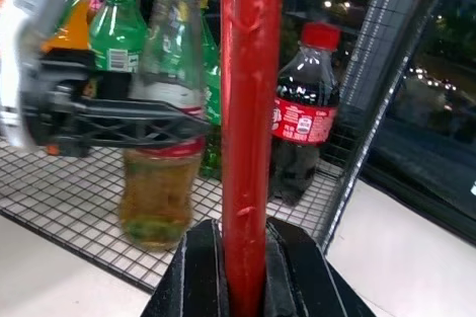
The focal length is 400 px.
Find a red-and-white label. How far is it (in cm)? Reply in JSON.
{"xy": [300, 124], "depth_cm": 33.3}
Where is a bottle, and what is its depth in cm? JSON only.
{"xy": [307, 100], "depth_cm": 32.8}
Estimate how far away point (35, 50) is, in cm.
22.9
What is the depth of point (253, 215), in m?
0.065
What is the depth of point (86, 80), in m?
0.235
